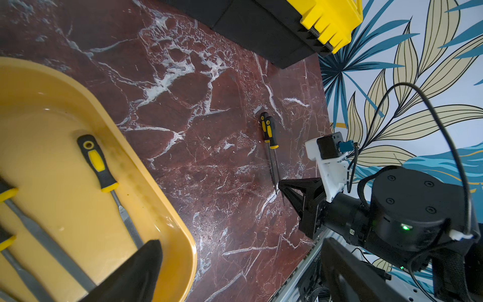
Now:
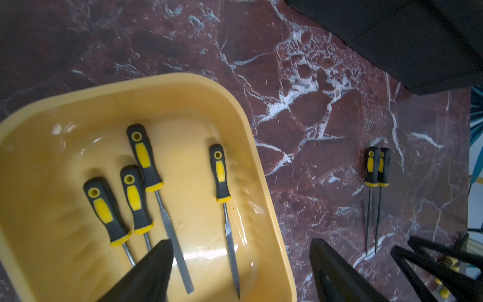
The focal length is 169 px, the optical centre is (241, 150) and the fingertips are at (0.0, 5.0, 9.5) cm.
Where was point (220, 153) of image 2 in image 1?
[91, 143]
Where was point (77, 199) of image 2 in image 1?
out of view
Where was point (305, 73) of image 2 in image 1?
[178, 57]
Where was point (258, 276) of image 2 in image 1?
[171, 247]
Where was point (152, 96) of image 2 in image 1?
out of view
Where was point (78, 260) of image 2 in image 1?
out of view
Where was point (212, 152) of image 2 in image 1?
[81, 144]
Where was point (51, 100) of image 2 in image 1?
out of view
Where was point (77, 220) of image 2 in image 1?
out of view
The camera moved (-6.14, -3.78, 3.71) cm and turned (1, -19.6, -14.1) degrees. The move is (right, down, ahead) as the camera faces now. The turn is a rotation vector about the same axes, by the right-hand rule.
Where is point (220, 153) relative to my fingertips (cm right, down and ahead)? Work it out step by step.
Match in image 1: (91, 143)
Lens distortion: small
With the camera's turn undone = (91, 143) rotated by (-1, 19.6, 14.1) degrees = (177, 124)
Disparity in x = 177 - 220 = -43 px
Pixels from centre = 177 - 241 = -64 px
Depth = (focal length * move right - pixels from centre * move ahead) / disparity = (169 * (-6.14) - (-64) * 3.71) / (-43) = (-1037.66 - (-237.44)) / (-43) = -800.22 / (-43) = 18.6 cm
Right of the camera = (x - centre x) * depth / focal length = (220 - 241) * 18.6 / 169 = -2.3 cm
Down from the camera = (y - centre y) * depth / focal length = (153 - 150) * 18.6 / 169 = 0.3 cm
Offset = (right, down, depth) - fingertips = (-2.3, 0.3, 18.6) - (0.0, 5.0, 9.5) = (-2.3, -4.7, 9.1) cm
Between the fingers? no
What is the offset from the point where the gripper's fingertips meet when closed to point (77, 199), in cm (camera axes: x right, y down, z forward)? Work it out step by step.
Match in image 1: out of view, so can't triangulate
Depth: about 14.2 cm
Right of the camera: about -13.8 cm
Down from the camera: about 3.9 cm
Offset = (right, down, depth) - fingertips = (-13.8, 3.9, 14.2) - (0.0, 5.0, 9.5) = (-13.8, -1.1, 4.7) cm
Between the fingers? no
